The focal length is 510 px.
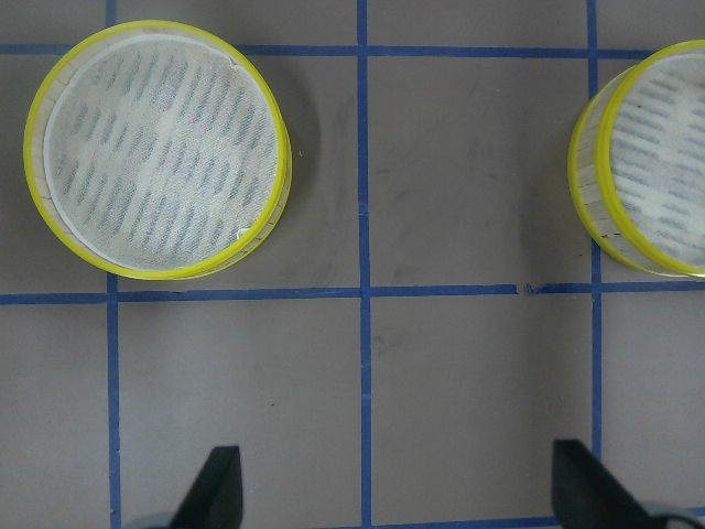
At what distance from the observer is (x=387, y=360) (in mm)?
508

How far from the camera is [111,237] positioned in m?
0.455

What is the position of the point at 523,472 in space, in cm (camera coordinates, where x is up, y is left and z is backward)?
(-21.6, -16.8, -51.9)

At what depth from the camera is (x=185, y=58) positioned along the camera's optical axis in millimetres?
458

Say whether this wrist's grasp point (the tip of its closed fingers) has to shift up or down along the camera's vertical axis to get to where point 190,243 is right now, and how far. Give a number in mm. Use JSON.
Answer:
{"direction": "up", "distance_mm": 77}

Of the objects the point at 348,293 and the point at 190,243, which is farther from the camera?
the point at 348,293

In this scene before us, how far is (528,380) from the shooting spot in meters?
0.518

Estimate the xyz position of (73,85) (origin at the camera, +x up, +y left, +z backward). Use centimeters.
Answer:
(15.2, 24.7, -43.7)

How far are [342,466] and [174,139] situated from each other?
13.89 inches

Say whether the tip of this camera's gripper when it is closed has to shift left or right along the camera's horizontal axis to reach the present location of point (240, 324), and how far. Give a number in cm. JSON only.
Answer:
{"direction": "left", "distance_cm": 12.7}

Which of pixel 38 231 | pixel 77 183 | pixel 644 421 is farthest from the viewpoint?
pixel 644 421

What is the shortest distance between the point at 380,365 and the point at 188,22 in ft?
1.253

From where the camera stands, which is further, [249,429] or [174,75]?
[249,429]

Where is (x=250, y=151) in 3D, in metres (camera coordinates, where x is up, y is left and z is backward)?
(0.100, 0.099, -0.464)

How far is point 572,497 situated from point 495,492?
0.431m

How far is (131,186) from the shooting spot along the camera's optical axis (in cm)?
46.1

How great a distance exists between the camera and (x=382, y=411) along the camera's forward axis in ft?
1.668

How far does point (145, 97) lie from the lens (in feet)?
1.506

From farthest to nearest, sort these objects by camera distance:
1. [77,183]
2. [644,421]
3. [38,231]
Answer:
[644,421] > [38,231] > [77,183]

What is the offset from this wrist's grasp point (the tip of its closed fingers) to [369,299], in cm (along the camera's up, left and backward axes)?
(2.2, 0.1, -34.6)

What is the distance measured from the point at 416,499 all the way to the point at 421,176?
32.5 cm

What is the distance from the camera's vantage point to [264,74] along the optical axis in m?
0.494

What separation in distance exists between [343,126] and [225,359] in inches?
10.09

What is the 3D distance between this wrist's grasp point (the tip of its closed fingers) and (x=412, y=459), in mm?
381

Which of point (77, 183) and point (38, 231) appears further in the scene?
point (38, 231)

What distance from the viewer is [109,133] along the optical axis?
17.99 inches

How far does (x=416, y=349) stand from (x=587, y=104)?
0.998ft
